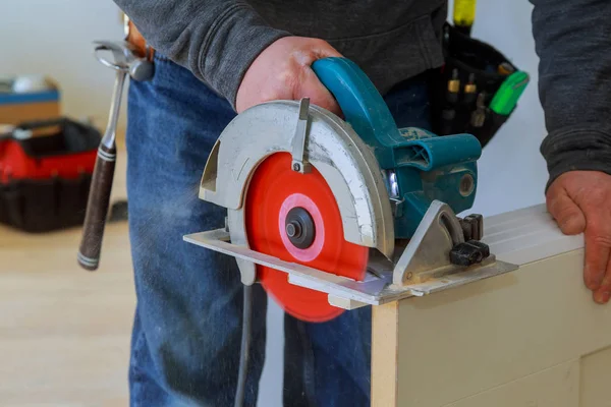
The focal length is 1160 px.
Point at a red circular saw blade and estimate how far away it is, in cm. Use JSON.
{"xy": [277, 244], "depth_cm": 116.4}
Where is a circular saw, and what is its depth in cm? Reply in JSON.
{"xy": [343, 200], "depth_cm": 107.8}
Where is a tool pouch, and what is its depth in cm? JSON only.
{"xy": [484, 82], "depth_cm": 156.9}
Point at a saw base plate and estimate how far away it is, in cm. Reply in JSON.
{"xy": [349, 287], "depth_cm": 105.4}
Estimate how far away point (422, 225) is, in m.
1.062
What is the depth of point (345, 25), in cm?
137.8
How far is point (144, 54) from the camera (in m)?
1.457
